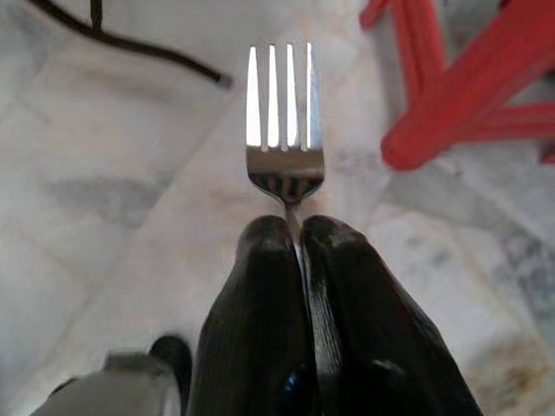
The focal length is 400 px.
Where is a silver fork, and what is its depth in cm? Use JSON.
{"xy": [284, 160], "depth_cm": 11.7}
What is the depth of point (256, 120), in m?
0.12
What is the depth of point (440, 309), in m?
0.67
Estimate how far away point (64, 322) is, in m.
0.63
